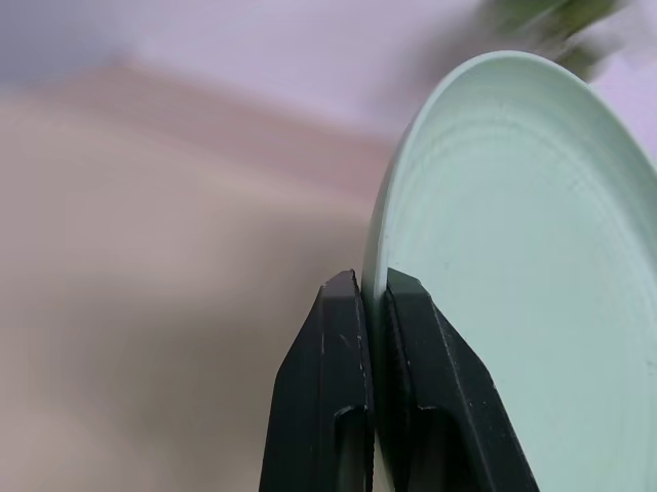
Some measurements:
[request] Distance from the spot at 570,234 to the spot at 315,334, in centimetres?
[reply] 15.1 centimetres.
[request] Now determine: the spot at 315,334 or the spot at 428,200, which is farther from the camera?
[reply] The spot at 428,200.
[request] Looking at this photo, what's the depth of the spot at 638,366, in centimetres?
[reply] 18.3 centimetres.
